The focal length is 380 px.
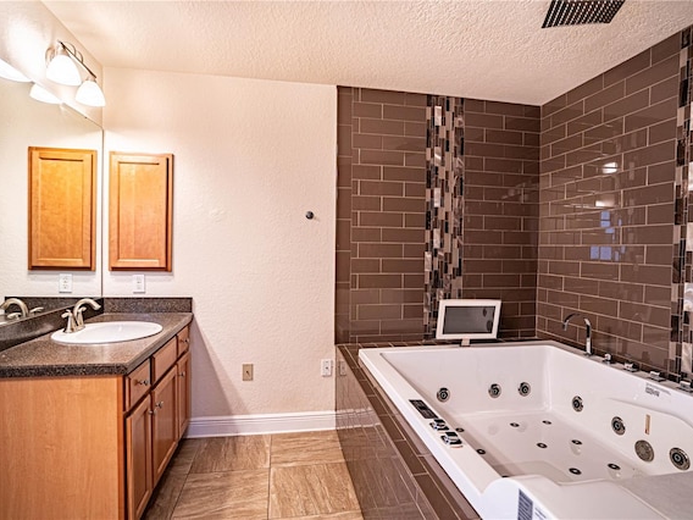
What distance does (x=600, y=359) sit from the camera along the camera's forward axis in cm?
220

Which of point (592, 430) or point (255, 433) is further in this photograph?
point (255, 433)

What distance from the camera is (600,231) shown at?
229cm

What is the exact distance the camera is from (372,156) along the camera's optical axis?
8.91ft

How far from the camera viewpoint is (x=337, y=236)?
107 inches

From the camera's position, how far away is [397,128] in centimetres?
273

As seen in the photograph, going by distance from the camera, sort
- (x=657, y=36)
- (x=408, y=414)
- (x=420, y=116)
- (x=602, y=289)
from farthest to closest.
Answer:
(x=420, y=116), (x=602, y=289), (x=657, y=36), (x=408, y=414)

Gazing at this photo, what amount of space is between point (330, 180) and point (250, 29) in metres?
1.02

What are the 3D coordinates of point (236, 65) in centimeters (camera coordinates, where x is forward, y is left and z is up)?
(239, 69, 122)

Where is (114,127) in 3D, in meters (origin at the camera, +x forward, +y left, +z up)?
(2.48, 1.49, 0.85)

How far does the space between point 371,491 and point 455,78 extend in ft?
7.95

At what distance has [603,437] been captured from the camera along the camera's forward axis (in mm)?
1994

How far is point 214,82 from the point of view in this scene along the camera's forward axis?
2554mm

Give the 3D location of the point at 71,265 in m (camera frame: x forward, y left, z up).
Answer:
(2.27, 1.61, -0.03)

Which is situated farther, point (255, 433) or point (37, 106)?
point (255, 433)

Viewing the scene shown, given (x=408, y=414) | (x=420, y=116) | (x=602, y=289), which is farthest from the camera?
(x=420, y=116)

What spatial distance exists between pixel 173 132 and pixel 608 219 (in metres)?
2.79

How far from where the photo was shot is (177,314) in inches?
99.5

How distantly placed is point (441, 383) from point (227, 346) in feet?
4.73

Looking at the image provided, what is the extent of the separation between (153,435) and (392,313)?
1623mm

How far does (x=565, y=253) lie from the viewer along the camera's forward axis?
261 centimetres

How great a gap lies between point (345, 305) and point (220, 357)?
0.92 meters

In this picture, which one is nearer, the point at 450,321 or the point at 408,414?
the point at 408,414
